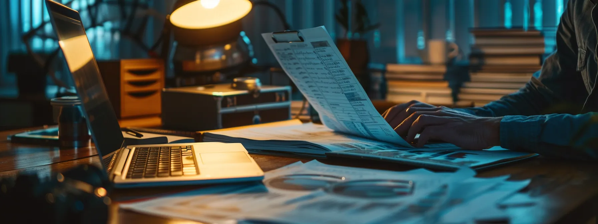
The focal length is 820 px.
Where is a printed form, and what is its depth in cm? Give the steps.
Position in the image: (331, 85)
Endpoints: (271, 33), (409, 147)
Span in the image = sqrt((409 - 271)^2 + (147 - 33)^2) = 179 px
True span ≈ 28.5 cm
Depth = focal length * true span / span in the image = 820 * 28.5 / 179 = 130.6 cm
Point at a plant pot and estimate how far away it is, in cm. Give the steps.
Position in the image: (356, 59)
Endpoints: (347, 39), (369, 91)
Span in the image = sqrt((369 - 347)^2 + (91 - 39)^2) = 56 px
True span ≈ 18.8 cm
Depth = focal length * true span / span in the image = 820 * 18.8 / 56 = 275.3 cm
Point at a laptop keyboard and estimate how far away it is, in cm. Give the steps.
Position in the image: (162, 162)
Endpoints: (129, 165), (194, 160)
Span in the image = sqrt((194 - 129)^2 + (165 - 160)^2) = 65 px
True span ≈ 9.0 cm
Depth = focal length * true span / span in the image = 820 * 9.0 / 65 = 113.5 cm
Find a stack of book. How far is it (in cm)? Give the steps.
Position in the image: (502, 63)
Endpoints: (460, 100), (538, 30)
Span in the image = sqrt((538 - 460)^2 + (100 - 30)^2) = 105 px
True span ≈ 31.2 cm
Depth = focal length * true span / span in the image = 820 * 31.2 / 105 = 243.7 cm
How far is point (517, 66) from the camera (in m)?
2.42
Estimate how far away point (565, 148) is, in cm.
121.9
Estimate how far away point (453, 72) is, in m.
2.58
